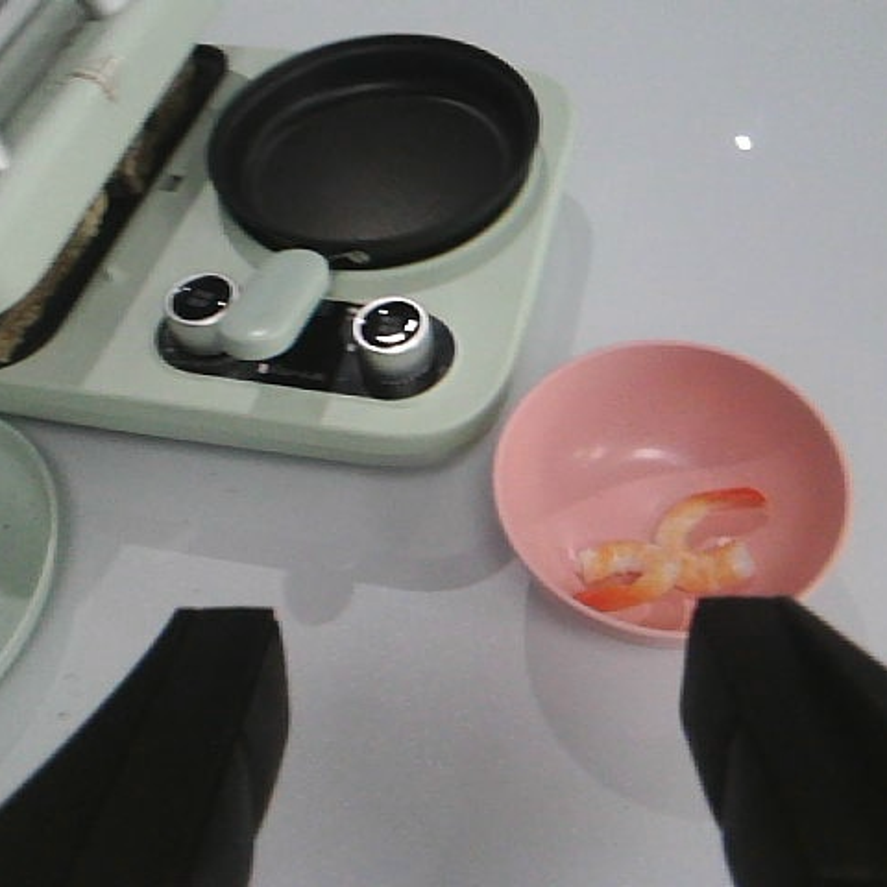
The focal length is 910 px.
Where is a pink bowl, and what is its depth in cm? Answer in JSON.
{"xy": [640, 425], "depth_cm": 39.3}
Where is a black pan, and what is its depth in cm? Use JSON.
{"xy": [368, 152], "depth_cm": 47.5}
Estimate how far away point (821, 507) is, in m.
0.343
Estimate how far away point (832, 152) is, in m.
0.535
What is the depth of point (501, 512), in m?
0.336
